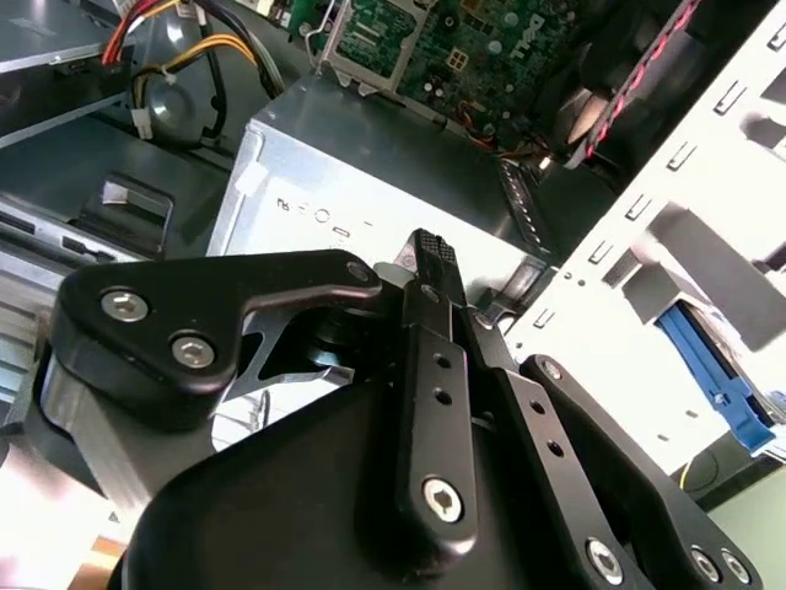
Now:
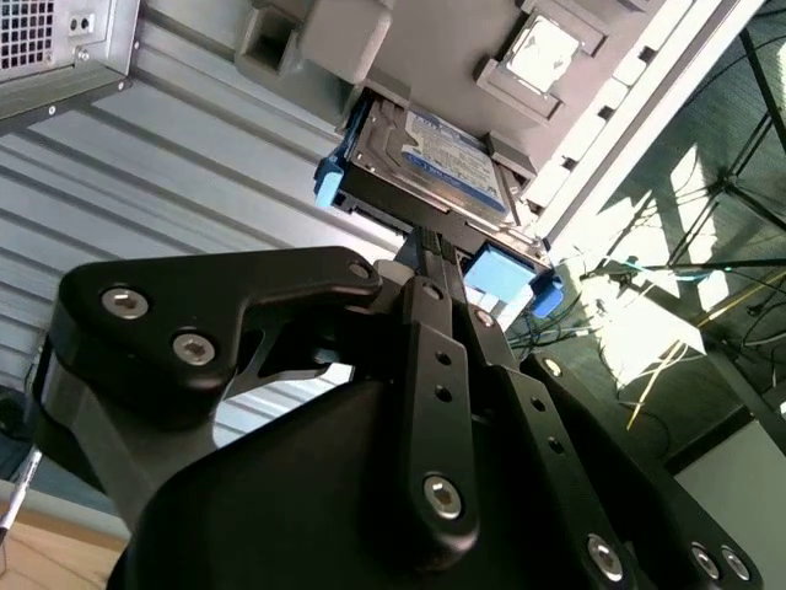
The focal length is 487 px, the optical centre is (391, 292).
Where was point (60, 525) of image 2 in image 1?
hidden
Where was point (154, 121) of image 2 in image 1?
hidden
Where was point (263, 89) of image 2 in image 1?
hidden
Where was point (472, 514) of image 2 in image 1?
on the gripper
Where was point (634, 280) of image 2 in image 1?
hidden
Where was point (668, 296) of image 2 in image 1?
hidden
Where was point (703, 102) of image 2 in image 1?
hidden
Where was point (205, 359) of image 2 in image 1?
on the gripper
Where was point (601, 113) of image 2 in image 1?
out of view
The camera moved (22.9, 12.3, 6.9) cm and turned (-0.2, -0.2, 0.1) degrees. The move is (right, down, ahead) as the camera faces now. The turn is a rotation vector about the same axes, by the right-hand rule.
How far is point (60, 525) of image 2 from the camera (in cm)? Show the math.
Match in image 1: hidden, so can't triangulate
Estimated depth ≈ 93.9 cm
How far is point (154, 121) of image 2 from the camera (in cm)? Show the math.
Match in image 1: hidden, so can't triangulate
Estimated depth ≈ 34.6 cm
